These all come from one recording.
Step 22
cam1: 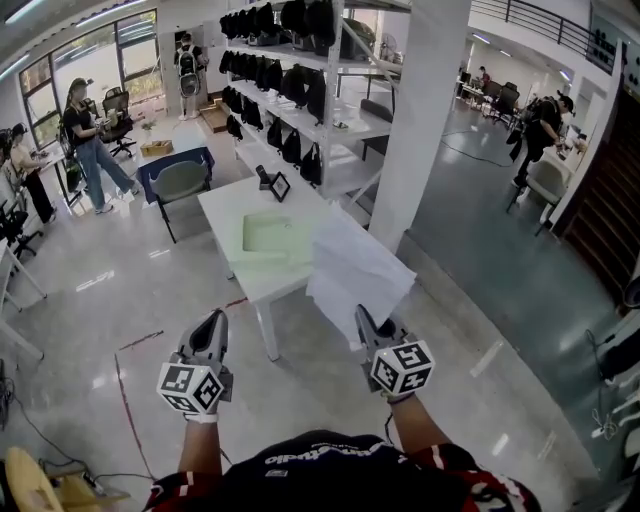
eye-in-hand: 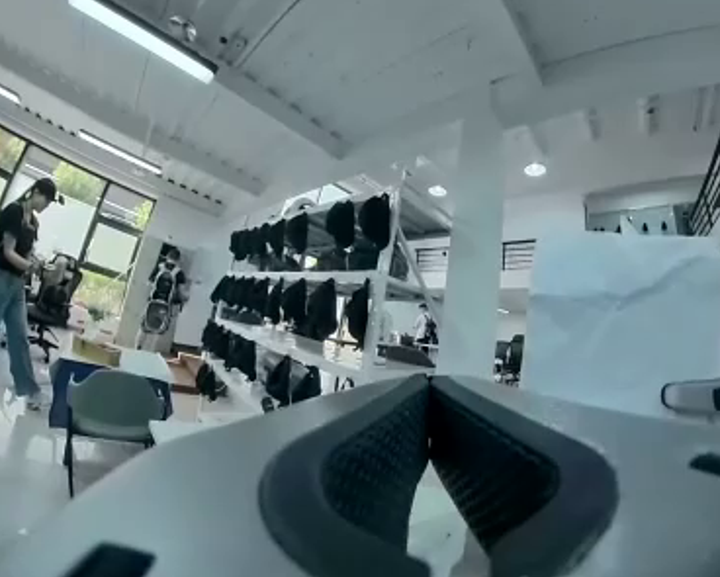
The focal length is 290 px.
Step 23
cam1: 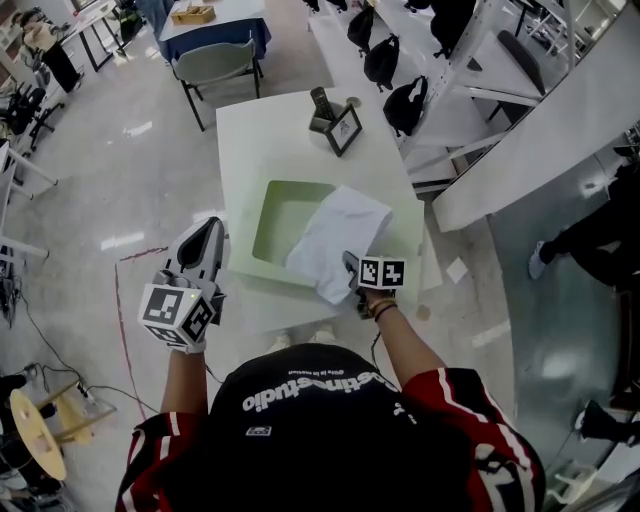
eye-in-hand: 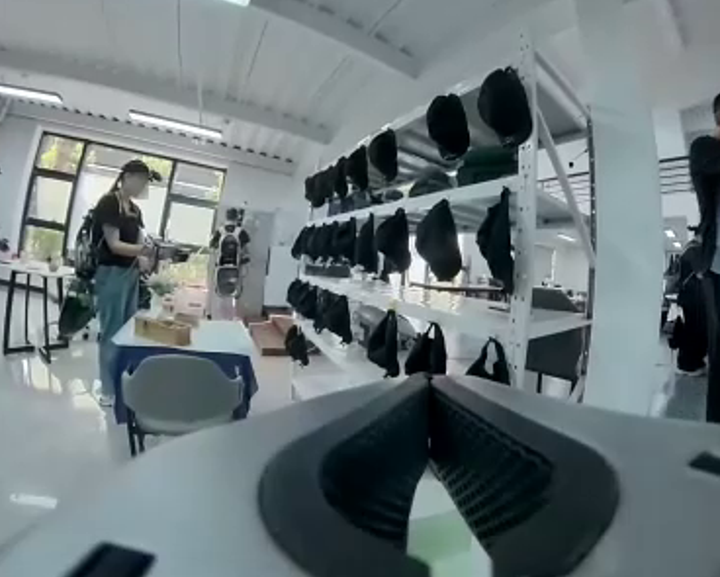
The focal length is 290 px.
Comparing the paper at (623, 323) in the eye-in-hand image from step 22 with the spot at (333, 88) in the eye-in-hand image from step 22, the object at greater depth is the spot at (333, 88) in the eye-in-hand image from step 22.
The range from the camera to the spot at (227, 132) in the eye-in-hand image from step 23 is 3.9m.
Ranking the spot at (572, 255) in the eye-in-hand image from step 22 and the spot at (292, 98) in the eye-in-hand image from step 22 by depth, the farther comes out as the spot at (292, 98) in the eye-in-hand image from step 22.
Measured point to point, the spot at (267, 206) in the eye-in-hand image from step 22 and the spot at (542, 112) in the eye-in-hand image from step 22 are 3.5m apart.
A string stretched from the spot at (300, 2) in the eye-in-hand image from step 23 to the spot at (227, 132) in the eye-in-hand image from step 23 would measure 2.9m.
